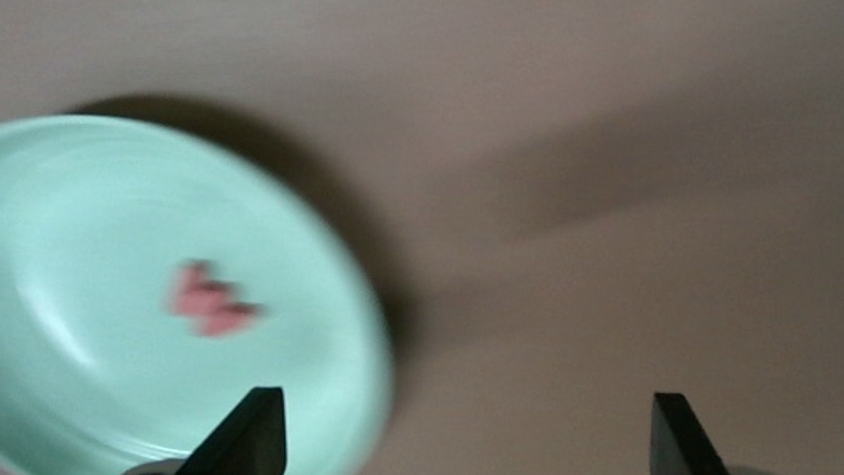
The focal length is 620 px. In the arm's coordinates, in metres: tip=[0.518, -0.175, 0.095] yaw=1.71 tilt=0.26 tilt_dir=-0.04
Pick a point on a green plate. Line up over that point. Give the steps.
Green plate: pixel (85, 262)
Going straight down, the gripper lands at: (494, 254)
Gap right in the image ≈ -0.177 m
Gap up in the image ≈ -0.001 m
Image right, in the arm's axes = (cos(yaw), sin(yaw)) = (cos(1.71), sin(1.71)) = (-0.139, 0.990)
Image up, in the arm's axes = (-sin(yaw), cos(yaw)) = (-0.990, -0.139)
Move = gap right × image right + gap up × image up = -0.177 × (-0.139, 0.990) + (-0.001) × (-0.990, -0.139) = (0.026, -0.175) m
Goal = tip + move = (0.518, -0.175) + (0.026, -0.175) = (0.544, -0.350) m
Length of the move = √(0.026² + (-0.175)²) = 0.177 m
Lined up to begin with (within 0.02 m)? 0.177 ≥ 0.02, so no
